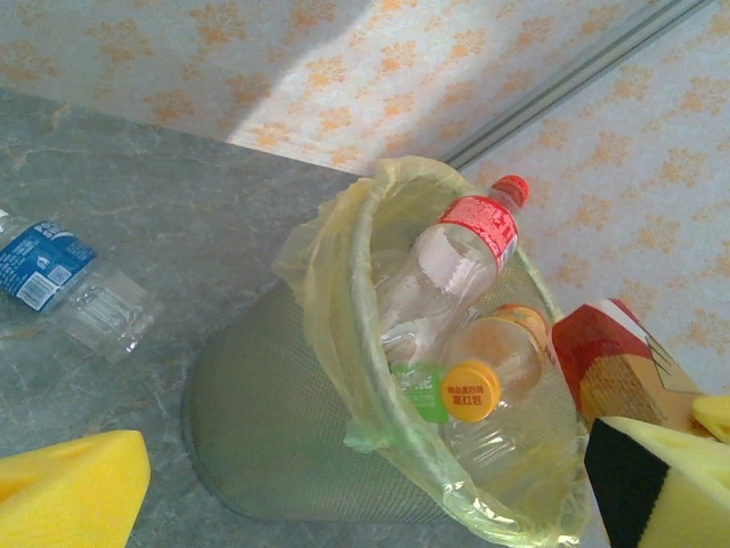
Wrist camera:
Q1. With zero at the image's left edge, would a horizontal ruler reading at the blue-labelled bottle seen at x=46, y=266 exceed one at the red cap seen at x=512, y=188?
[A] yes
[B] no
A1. [B] no

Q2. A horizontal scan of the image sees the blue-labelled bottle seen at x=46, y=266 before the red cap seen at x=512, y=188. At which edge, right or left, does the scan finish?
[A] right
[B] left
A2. [A] right

